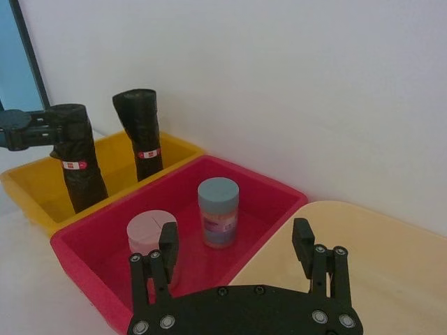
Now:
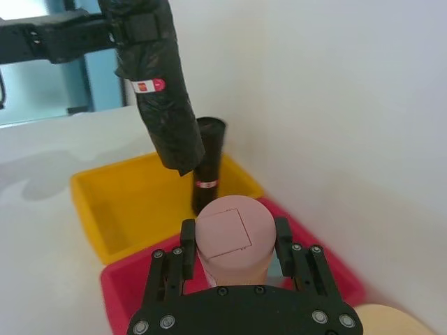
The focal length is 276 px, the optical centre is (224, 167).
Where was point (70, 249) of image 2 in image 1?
[11, 248]
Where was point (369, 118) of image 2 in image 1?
[269, 43]
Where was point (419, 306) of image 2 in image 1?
[349, 193]
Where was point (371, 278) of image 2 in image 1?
[310, 188]
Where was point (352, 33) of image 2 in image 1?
out of view
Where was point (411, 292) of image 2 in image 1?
[341, 183]
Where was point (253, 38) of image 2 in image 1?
[163, 9]
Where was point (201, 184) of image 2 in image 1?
[144, 155]
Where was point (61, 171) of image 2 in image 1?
out of view
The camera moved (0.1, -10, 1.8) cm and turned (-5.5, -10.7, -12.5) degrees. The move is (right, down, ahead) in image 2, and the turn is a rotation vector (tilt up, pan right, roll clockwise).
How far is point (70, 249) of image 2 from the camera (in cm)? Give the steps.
Match in image 1: (11, 248)
Lens distortion: small
With the camera's turn undone = (11, 248) rotated by (5.5, 10.7, 12.5) degrees = (78, 176)
Disparity in y = 176 - 249 = -73 px
Pixels from centre = 176 - 167 = 9 px
Depth = (focal length * move down - pixels from centre * move ahead) / disparity = (276 * (-10) - 9 * 1.8) / (-73) = (-2760 - 16.2) / (-73) = -2776.2 / (-73) = 38.0 cm
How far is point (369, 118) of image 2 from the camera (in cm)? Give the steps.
Match in image 1: (269, 43)
Lens distortion: small
With the camera's turn undone = (269, 43) rotated by (5.5, 10.7, 12.5) degrees = (360, 21)
Disparity in y = 21 - 118 = -97 px
Pixels from centre = 21 - 167 = -146 px
Depth = (focal length * move down - pixels from centre * move ahead) / disparity = (276 * (-10) - (-146) * 1.8) / (-97) = (-2760 - (-262.8)) / (-97) = -2497.2 / (-97) = 25.7 cm
